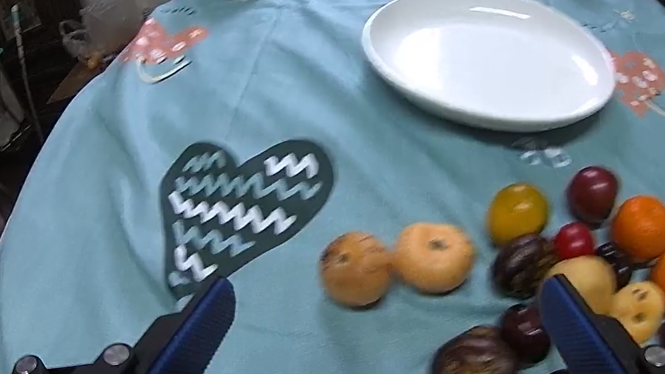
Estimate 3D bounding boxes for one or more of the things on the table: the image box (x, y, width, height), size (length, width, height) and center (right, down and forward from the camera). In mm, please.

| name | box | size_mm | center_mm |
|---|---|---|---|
| yellow fruit | [319, 232, 73, 76] | [37, 34, 31] | [13, 49, 201] |
| yellow fruit | [395, 223, 80, 71] | [42, 35, 26] | [55, 44, 202] |

